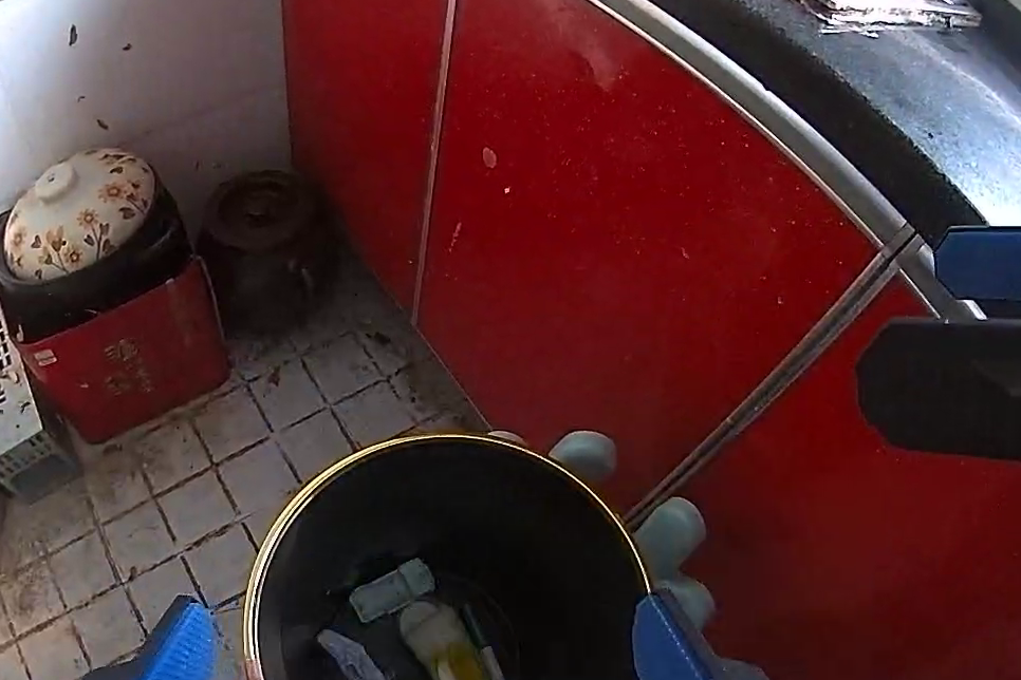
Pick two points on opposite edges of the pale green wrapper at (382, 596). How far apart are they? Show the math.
True span ≈ 8.0 cm
Endpoints: (354, 611), (430, 571)
Span in pixels = √((430 − 354)² + (611 − 571)²) = 86 px
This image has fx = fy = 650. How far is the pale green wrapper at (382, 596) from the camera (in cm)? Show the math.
Depth = focal length × true span ÷ span in pixels = 650 × 8.0 ÷ 86 = 60.5 cm
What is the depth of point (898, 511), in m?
0.32
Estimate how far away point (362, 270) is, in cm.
110.4
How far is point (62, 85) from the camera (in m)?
0.68
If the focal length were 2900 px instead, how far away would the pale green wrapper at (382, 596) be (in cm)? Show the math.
Depth = focal length × true span ÷ span in pixels = 2900 × 8.0 ÷ 86 = 269.8 cm
